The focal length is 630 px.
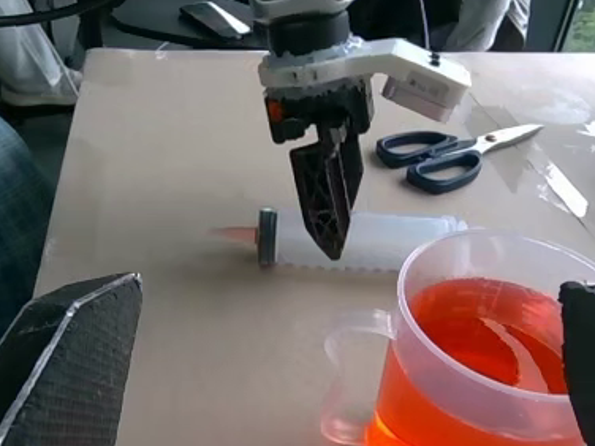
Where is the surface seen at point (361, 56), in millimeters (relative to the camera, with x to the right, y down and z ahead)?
(32, -83, 322)

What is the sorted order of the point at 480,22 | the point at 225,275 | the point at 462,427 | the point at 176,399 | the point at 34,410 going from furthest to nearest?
the point at 480,22
the point at 225,275
the point at 176,399
the point at 462,427
the point at 34,410

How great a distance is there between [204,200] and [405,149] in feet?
0.573

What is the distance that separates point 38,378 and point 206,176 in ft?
1.306

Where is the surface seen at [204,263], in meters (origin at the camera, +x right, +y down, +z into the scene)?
(-0.055, 0.025, 0.375)

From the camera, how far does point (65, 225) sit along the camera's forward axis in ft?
1.321

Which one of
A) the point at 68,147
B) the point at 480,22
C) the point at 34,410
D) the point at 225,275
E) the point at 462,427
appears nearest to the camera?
the point at 34,410

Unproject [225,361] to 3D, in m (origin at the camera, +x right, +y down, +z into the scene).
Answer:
(-0.036, 0.070, 0.310)

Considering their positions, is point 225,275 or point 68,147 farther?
point 68,147

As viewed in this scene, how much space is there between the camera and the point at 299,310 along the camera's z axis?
13.47 inches

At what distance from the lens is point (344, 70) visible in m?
0.324

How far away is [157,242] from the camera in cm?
39.0

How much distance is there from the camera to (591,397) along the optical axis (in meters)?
0.089

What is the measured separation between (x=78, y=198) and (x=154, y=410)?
196mm

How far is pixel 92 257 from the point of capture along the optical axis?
376mm

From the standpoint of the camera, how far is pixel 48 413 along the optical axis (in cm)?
6.6

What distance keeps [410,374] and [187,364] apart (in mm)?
134

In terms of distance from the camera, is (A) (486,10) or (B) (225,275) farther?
(A) (486,10)

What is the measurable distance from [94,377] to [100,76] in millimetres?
569

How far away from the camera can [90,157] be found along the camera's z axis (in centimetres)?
47.4

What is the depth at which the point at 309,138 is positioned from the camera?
470 mm

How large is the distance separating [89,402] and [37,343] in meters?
0.012

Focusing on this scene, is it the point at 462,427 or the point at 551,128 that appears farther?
the point at 551,128
